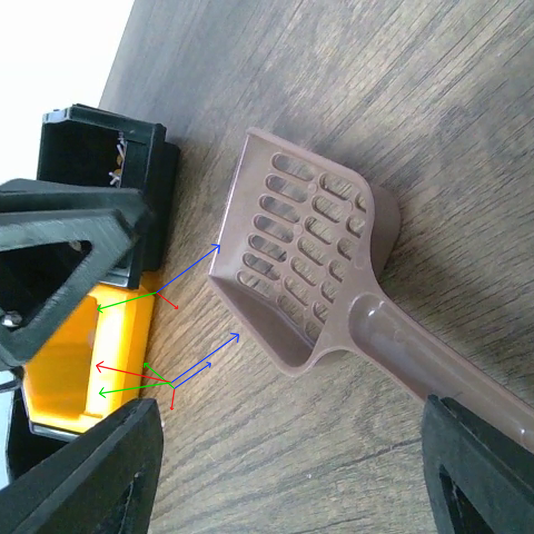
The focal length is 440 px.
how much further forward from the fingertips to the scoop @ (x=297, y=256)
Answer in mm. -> Counting only the direction the gripper points, the scoop @ (x=297, y=256) is ahead of the jaw tips by 124 mm.
